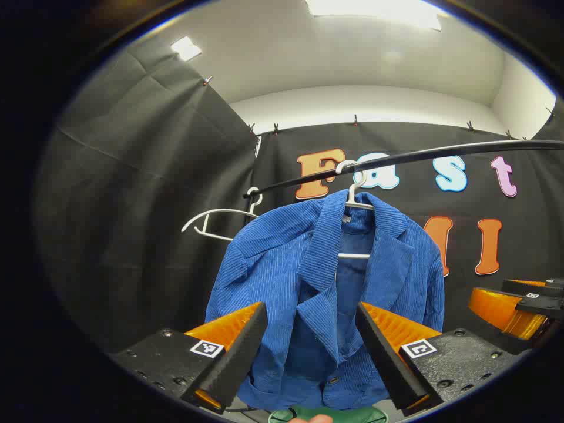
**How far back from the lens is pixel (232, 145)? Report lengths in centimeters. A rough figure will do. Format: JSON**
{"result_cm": 105}

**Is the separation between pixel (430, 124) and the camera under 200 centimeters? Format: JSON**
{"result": true}

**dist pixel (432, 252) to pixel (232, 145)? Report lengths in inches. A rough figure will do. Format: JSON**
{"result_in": 44}

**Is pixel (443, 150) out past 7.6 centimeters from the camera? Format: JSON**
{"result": true}

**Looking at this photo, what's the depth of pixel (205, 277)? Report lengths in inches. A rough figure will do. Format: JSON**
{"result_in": 34}

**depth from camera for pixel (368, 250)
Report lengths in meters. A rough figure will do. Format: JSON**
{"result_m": 0.30}

